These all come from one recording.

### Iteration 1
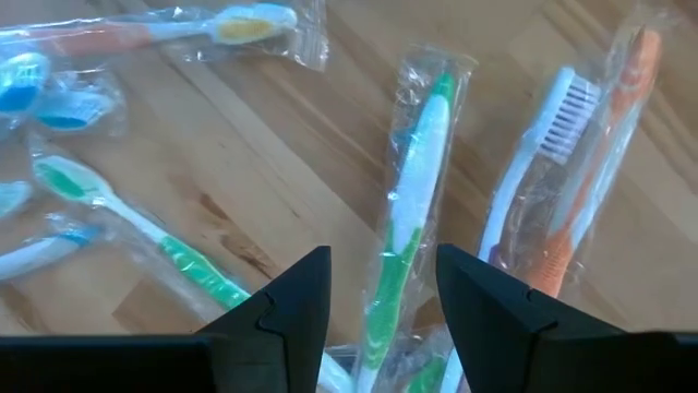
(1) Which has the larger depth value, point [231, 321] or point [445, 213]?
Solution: point [445, 213]
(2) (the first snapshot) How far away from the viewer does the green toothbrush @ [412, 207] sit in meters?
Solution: approximately 0.127 m
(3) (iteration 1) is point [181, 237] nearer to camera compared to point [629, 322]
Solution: no

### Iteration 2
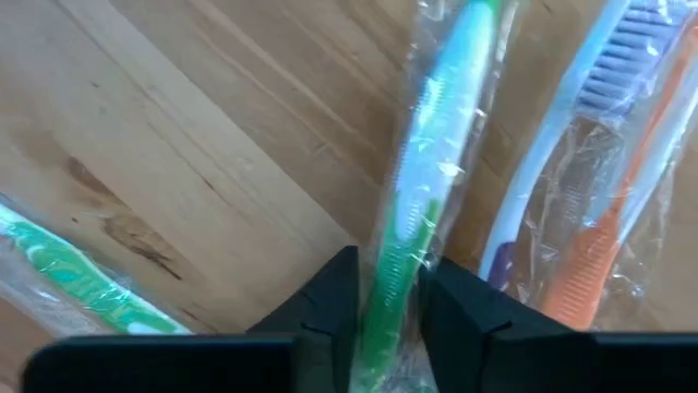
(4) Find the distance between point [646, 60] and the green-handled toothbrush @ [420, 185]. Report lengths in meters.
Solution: approximately 0.060 m
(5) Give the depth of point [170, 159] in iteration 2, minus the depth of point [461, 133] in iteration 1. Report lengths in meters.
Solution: -0.039 m

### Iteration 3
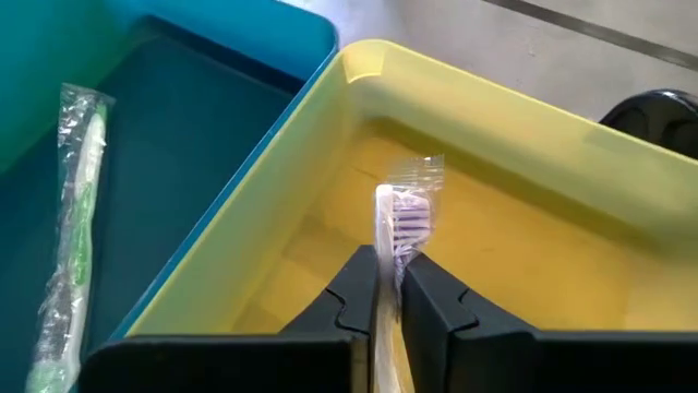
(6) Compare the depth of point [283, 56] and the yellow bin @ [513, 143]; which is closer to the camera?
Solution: the yellow bin @ [513, 143]

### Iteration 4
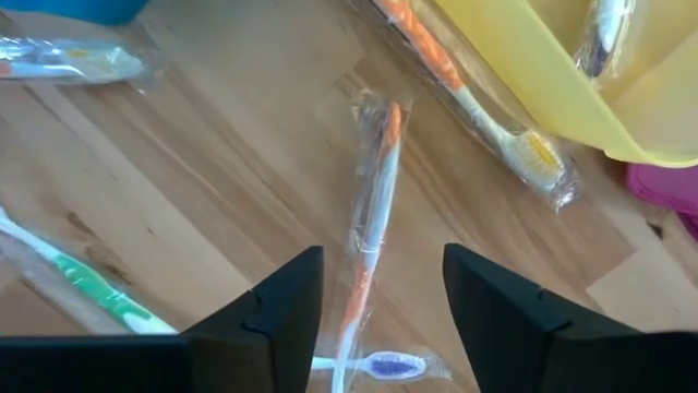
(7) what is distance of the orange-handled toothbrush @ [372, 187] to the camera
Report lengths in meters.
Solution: approximately 0.174 m
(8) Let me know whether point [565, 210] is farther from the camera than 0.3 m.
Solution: no
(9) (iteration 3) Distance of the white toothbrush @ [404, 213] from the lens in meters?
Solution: approximately 0.093 m
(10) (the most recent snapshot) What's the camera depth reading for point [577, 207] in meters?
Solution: approximately 0.174 m
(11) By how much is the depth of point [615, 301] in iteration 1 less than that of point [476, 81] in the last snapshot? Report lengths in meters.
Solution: 0.027 m
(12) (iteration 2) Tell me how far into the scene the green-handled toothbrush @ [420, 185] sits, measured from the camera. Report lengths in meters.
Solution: approximately 0.084 m
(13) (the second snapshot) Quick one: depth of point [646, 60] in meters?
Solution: approximately 0.082 m
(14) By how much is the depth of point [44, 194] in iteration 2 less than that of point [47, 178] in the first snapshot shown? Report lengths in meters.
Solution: 0.055 m
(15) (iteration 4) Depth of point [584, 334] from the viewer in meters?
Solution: approximately 0.055 m
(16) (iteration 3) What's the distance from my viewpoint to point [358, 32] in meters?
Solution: approximately 0.255 m
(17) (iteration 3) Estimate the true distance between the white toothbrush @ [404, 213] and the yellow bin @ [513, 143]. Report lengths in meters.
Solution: approximately 0.109 m
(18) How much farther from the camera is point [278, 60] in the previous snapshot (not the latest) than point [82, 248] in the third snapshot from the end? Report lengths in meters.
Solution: 0.104 m
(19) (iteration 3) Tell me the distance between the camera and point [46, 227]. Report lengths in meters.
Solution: approximately 0.195 m
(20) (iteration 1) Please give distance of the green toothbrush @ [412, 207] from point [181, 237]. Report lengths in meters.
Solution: approximately 0.108 m
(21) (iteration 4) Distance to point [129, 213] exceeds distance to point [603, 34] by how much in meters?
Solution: approximately 0.027 m
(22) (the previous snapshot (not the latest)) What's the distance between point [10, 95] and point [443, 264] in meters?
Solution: approximately 0.263 m
